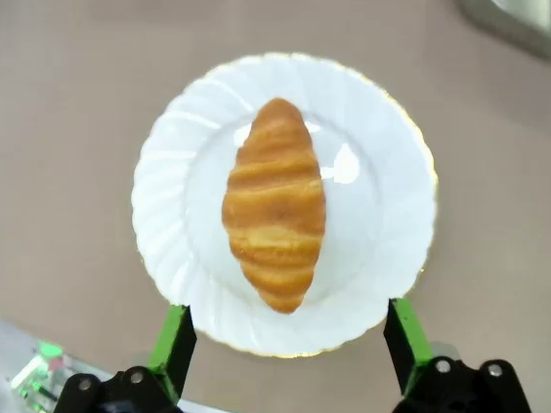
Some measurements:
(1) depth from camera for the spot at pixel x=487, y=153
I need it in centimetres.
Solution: about 24.1 cm
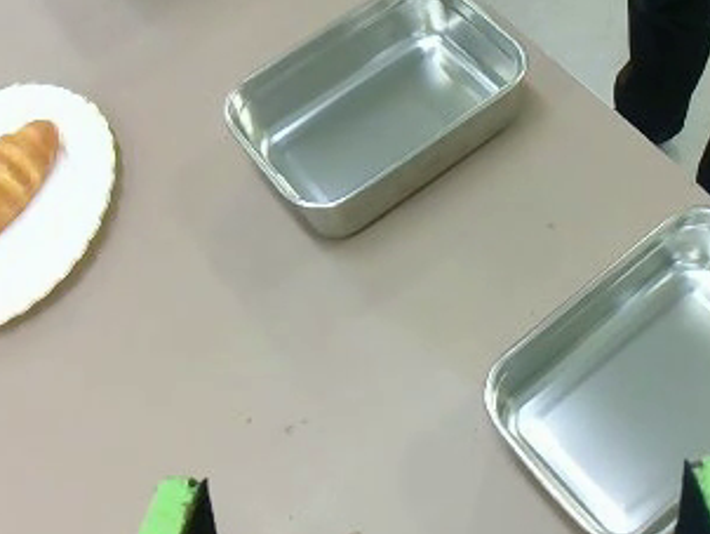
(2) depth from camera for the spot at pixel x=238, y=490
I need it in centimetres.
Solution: about 49.4 cm
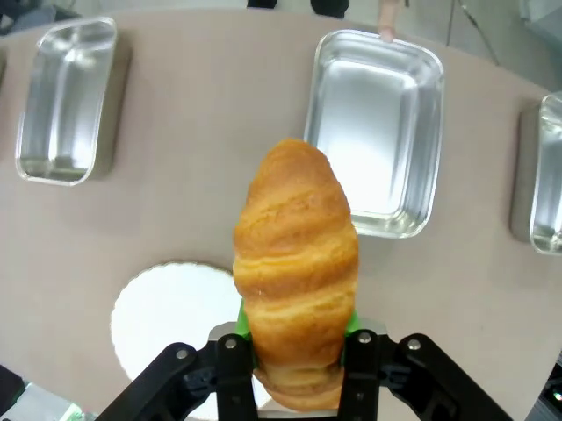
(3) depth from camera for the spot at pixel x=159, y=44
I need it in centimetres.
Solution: about 31.5 cm
